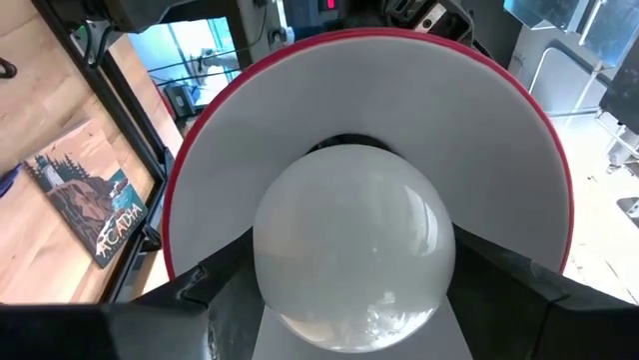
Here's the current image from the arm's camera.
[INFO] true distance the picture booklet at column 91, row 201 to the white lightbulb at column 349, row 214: 62cm.
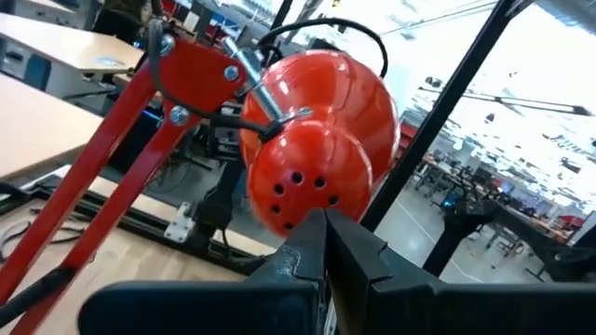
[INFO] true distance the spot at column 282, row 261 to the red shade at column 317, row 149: 6cm.
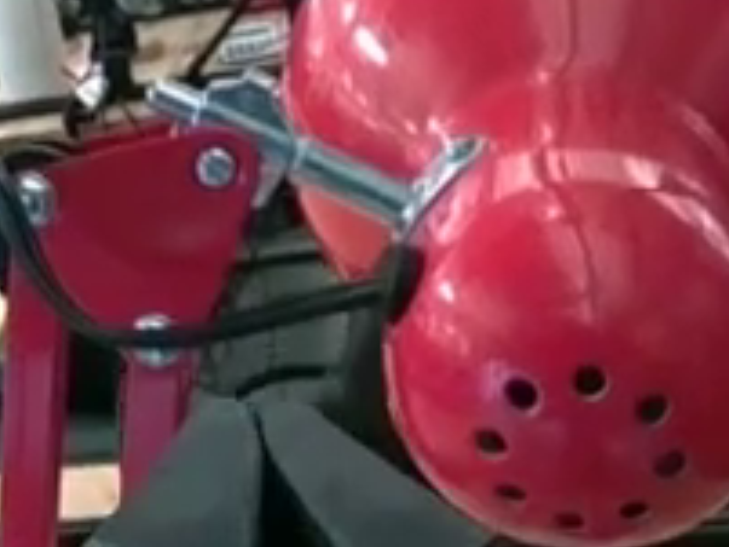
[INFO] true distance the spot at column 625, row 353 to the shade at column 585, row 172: 3cm.
